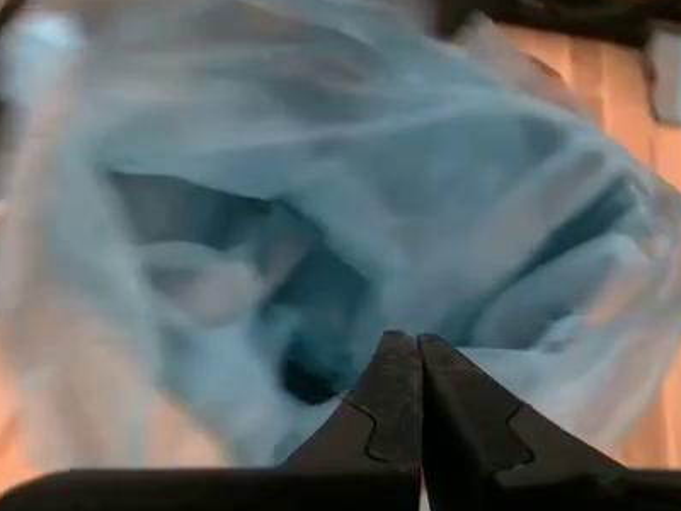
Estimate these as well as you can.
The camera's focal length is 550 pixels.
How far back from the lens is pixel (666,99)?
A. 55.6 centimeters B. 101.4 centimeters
A.
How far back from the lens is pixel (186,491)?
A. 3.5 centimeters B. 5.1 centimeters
A.
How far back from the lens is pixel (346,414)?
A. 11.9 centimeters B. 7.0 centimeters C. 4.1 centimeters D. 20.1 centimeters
B.
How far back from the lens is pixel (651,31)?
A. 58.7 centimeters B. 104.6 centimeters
A.
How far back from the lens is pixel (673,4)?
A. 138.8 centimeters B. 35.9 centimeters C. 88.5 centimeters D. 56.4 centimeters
D.
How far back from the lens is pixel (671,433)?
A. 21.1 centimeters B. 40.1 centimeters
B.
